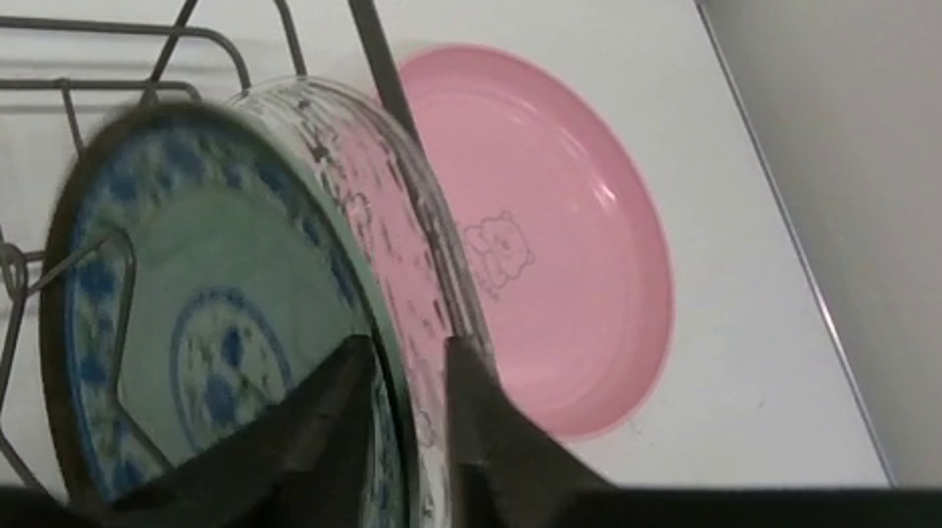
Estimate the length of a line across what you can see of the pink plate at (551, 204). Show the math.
Actual size ≈ 19.9 cm
Opposite edges: (497, 51), (621, 422)
Size in pixels = sqrt((621 - 497)^2 + (422 - 51)^2) = 391 px
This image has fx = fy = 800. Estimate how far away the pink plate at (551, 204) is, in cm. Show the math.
Distance from the camera = focal length * actual size / size in pixels = 800 * 19.9 / 391 = 40.7 cm
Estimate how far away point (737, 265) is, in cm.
52.1
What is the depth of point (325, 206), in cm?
15.3
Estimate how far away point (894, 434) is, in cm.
60.3
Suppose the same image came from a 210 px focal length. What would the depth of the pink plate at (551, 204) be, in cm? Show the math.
Distance from the camera = focal length * actual size / size in pixels = 210 * 19.9 / 391 = 10.7 cm
